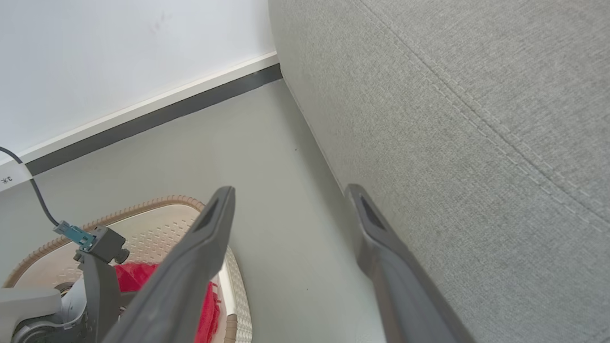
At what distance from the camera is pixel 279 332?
387 millimetres

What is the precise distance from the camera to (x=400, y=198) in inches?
8.05

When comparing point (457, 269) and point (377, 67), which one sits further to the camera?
point (377, 67)

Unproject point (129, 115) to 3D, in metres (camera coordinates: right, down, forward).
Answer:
(-0.380, -0.122, 0.593)

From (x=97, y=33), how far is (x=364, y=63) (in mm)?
502

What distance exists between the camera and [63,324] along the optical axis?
0.761 ft

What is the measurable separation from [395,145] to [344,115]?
75 mm

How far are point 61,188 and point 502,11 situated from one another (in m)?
0.801

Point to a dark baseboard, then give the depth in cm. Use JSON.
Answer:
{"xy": [153, 114], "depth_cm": 61.9}

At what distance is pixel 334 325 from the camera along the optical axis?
380 mm

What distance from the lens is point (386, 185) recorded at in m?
0.218

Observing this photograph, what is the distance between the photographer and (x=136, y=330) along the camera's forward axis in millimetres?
59

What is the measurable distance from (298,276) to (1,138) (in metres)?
0.660

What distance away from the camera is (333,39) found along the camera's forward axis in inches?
10.06

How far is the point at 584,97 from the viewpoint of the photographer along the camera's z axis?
0.422 ft

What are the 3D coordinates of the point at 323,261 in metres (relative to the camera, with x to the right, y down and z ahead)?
(0.030, 0.142, 0.428)

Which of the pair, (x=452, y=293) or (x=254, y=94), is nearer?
(x=452, y=293)

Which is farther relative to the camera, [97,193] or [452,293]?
[97,193]
